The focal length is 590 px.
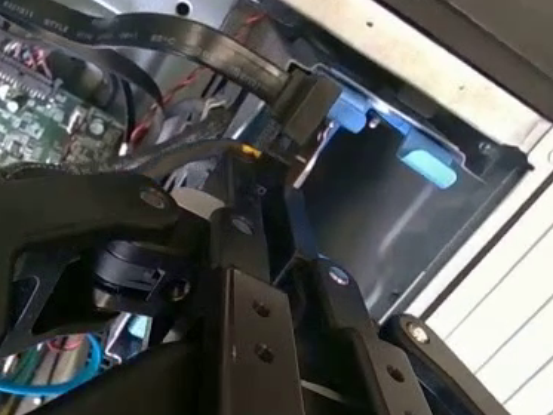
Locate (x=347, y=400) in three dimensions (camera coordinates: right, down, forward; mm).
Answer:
(12, 32, 97)

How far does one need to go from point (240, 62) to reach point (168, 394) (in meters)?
0.066

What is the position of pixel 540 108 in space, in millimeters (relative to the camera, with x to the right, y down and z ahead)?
(65, -24, 150)

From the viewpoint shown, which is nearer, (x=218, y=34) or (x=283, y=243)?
(x=218, y=34)

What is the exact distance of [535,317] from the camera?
1.291 ft

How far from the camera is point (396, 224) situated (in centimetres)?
21.1

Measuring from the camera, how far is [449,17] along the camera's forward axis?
0.137 meters

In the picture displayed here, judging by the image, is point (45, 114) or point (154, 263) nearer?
point (154, 263)

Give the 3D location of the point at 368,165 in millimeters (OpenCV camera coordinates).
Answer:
(38, -18, 249)

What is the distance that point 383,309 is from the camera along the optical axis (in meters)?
0.190

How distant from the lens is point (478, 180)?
0.173m

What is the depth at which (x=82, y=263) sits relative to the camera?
4.14 inches

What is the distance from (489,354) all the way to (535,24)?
312 millimetres

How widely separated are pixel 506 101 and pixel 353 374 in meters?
0.084

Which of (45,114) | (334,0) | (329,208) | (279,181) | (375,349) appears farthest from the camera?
(45,114)

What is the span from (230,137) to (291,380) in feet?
0.328

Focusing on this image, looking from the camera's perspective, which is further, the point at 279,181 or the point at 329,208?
the point at 329,208

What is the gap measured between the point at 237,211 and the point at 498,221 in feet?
0.257

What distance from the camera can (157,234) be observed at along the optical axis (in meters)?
0.107

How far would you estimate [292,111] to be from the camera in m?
0.117

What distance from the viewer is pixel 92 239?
0.098 metres

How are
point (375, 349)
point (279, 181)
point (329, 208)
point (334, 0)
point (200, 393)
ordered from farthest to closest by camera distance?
point (329, 208) > point (279, 181) > point (334, 0) > point (375, 349) > point (200, 393)
